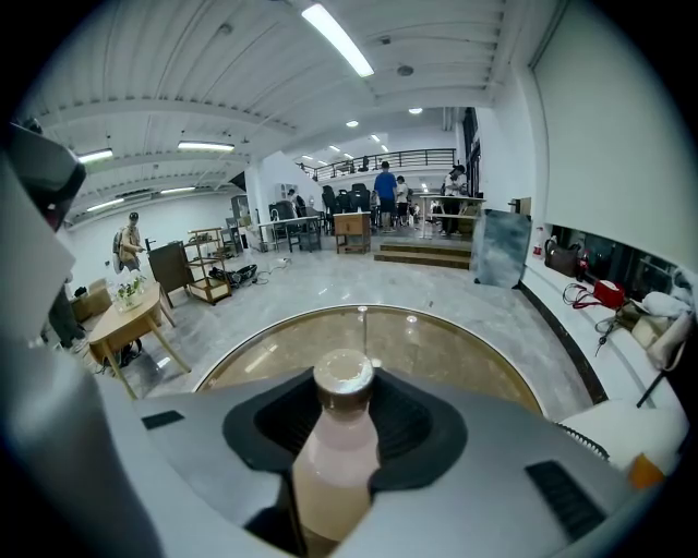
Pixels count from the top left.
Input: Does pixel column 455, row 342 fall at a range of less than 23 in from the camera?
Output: yep
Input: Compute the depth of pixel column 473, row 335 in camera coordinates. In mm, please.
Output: about 306 mm
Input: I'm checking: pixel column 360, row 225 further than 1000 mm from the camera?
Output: yep
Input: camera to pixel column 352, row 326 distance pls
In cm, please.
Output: about 42.8 cm
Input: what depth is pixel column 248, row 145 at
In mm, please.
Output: about 2796 mm
